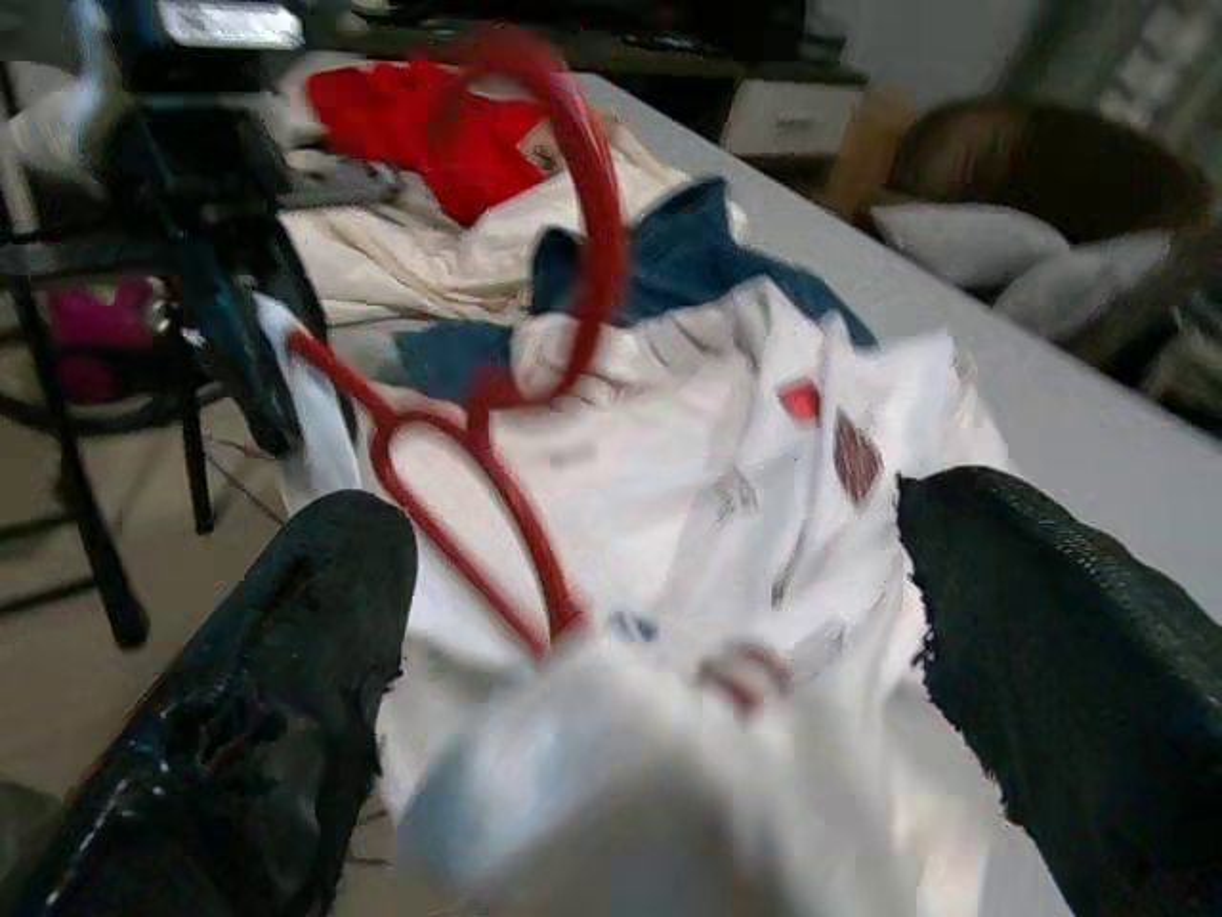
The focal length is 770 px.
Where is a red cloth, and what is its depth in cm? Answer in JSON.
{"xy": [375, 109], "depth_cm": 63.5}
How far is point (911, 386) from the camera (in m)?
0.480
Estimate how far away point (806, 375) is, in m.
0.444
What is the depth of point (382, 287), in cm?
55.6
